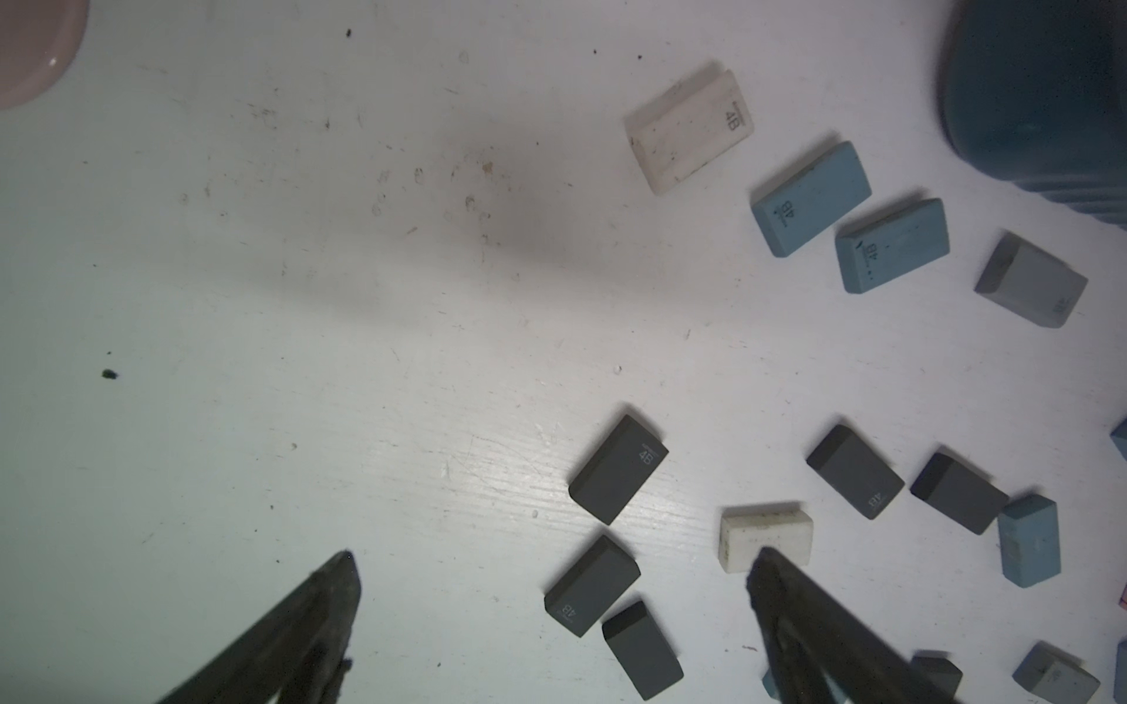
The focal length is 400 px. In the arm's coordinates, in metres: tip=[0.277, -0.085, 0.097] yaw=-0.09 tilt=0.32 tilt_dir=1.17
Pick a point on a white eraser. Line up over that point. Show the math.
White eraser: pixel (690, 125)
Spot straight below the gripper: (537, 429)
Offset right in the picture ≈ 0.061 m
Offset up in the picture ≈ 0.120 m
Picture right, in the arm's axes = (cos(yaw), sin(yaw)) = (cos(-0.09), sin(-0.09)) = (0.996, -0.090)
Picture up, in the arm's axes = (-sin(yaw), cos(yaw)) = (0.090, 0.996)
Move = offset right · picture right + offset up · picture up = 0.061 · (0.996, -0.090) + 0.120 · (0.090, 0.996) = (0.072, 0.114) m
Target = tip + move = (0.277, -0.085) + (0.072, 0.114) = (0.349, 0.029) m
Distance to move = √(0.072² + 0.114²) = 0.135 m
Lined up to begin with (within 0.02 m)? 0.135 ≥ 0.02, so no
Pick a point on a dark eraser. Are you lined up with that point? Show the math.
Dark eraser: pixel (604, 573)
Spot straight below the gripper: (537, 429)
Offset right in the picture ≈ 0.031 m
Offset up in the picture ≈ -0.067 m
Picture right, in the arm's axes = (cos(yaw), sin(yaw)) = (cos(-0.09), sin(-0.09)) = (0.996, -0.090)
Picture up, in the arm's axes = (-sin(yaw), cos(yaw)) = (0.090, 0.996)
Move = offset right · picture right + offset up · picture up = 0.031 · (0.996, -0.090) + (-0.067) · (0.090, 0.996) = (0.025, -0.070) m
Target = tip + move = (0.277, -0.085) + (0.025, -0.070) = (0.302, -0.155) m
Distance to move = √(0.025² + (-0.070)²) = 0.074 m
Lined up (within 0.02 m)? 0.074 ≥ 0.02, so no
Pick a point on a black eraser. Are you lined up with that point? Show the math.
Black eraser: pixel (640, 646)
Spot straight below the gripper: (537, 429)
Offset right in the picture ≈ 0.051 m
Offset up in the picture ≈ -0.109 m
Picture right, in the arm's axes = (cos(yaw), sin(yaw)) = (cos(-0.09), sin(-0.09)) = (0.996, -0.090)
Picture up, in the arm's axes = (-sin(yaw), cos(yaw)) = (0.090, 0.996)
Move = offset right · picture right + offset up · picture up = 0.051 · (0.996, -0.090) + (-0.109) · (0.090, 0.996) = (0.041, -0.113) m
Target = tip + move = (0.277, -0.085) + (0.041, -0.113) = (0.318, -0.198) m
Distance to move = √(0.041² + (-0.113)²) = 0.120 m
Lined up (within 0.02 m)? 0.120 ≥ 0.02, so no
